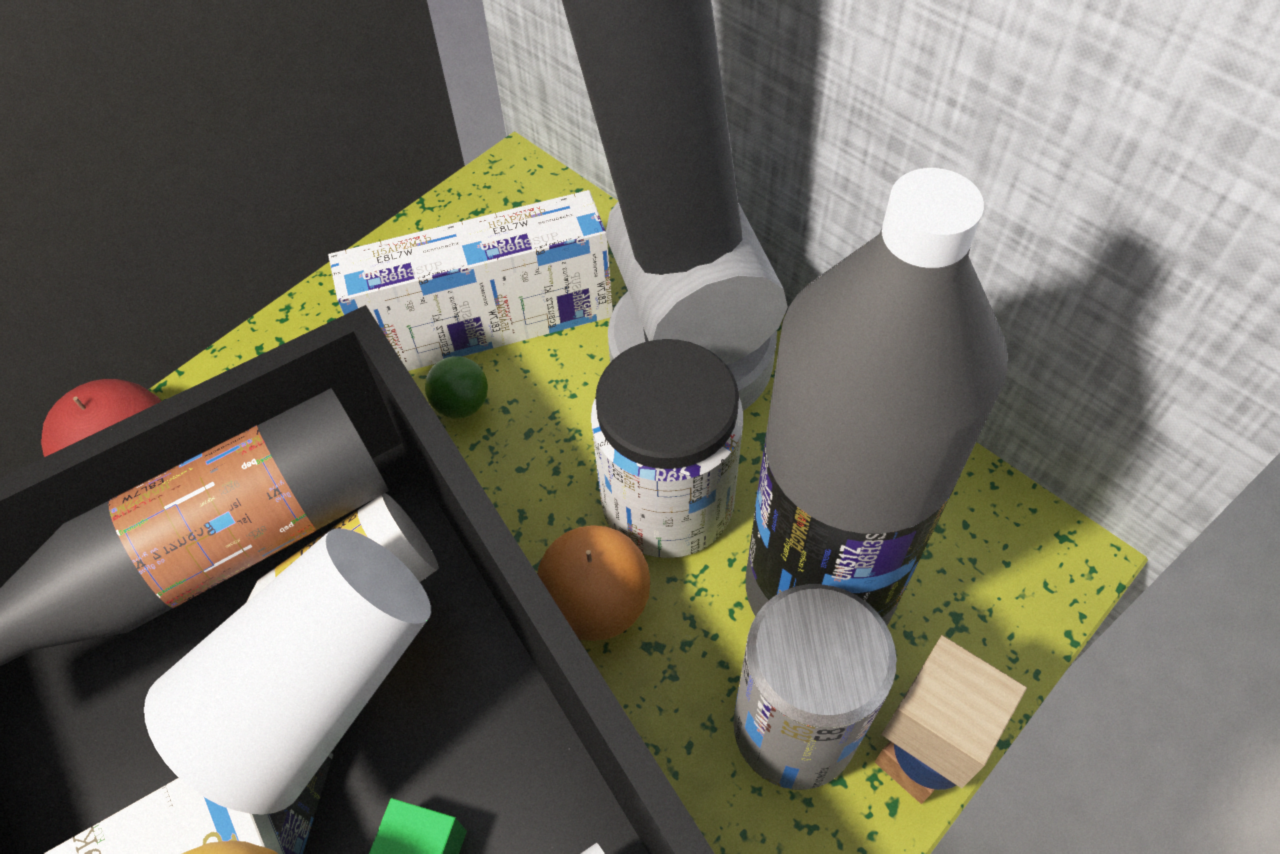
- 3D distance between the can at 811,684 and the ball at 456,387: 0.302 m
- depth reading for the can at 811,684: 0.442 m
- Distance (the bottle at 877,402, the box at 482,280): 0.334 m
